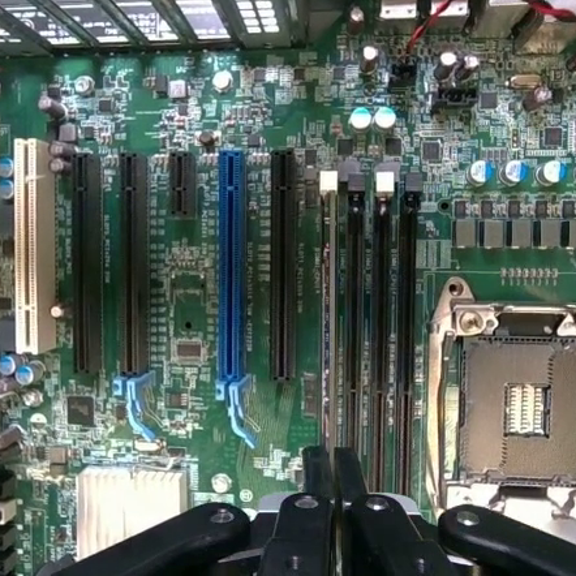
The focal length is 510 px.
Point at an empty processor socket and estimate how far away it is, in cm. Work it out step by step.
Location: (528, 407)
Endpoints: (524, 483), (530, 339)
Apparent span = √((530 − 524)² + (483 − 339)²) = 144 px
Physical span ≈ 5.7 cm
Depth = focal length × physical span ÷ apparent span = 510 × 5.7 ÷ 144 = 20.2 cm
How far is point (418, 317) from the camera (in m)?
0.204
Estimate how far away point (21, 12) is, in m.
0.179
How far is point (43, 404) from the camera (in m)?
0.221
